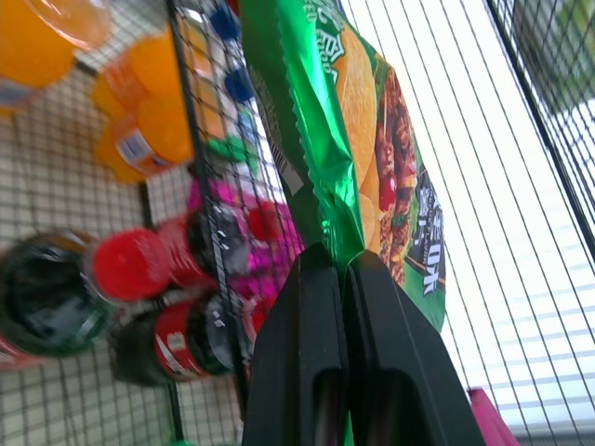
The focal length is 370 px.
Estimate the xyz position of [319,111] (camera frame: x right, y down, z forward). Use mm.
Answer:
(5, -25, 84)

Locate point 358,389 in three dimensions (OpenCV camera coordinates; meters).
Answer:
(0.011, 0.030, 0.065)

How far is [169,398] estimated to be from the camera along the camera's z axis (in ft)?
1.068

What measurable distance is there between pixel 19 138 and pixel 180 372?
0.719 ft

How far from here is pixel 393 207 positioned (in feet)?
0.467

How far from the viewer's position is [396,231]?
146mm

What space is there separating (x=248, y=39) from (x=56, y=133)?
11.43 inches

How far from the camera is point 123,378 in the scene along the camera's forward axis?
11.43 inches

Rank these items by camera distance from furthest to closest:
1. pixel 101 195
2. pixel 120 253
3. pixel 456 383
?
pixel 101 195 > pixel 120 253 > pixel 456 383

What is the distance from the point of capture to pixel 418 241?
0.167m

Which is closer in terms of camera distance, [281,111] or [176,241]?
[281,111]

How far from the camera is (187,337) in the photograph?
9.42 inches

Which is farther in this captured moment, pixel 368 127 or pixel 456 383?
pixel 368 127

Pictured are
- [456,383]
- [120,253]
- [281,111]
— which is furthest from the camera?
[120,253]

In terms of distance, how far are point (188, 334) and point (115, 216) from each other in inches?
6.09

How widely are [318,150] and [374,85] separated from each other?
0.053m

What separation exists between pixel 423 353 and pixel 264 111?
0.067 metres

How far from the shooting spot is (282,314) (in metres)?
0.071

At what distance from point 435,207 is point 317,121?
127mm

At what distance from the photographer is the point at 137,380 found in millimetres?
283

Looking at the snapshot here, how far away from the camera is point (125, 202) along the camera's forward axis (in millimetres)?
350

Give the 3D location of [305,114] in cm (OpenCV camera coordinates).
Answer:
(0.2, -2.5, 8.4)

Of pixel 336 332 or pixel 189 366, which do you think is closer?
pixel 336 332
